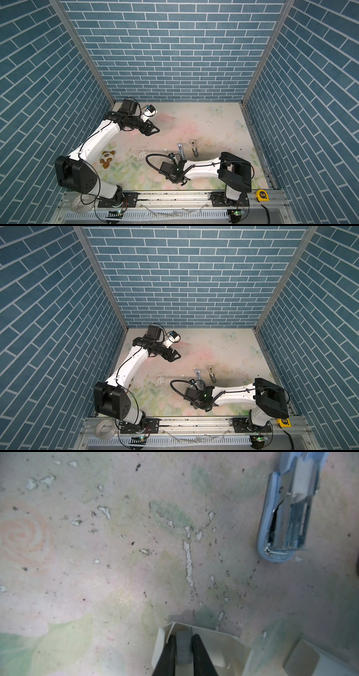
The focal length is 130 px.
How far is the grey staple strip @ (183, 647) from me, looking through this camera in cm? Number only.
9
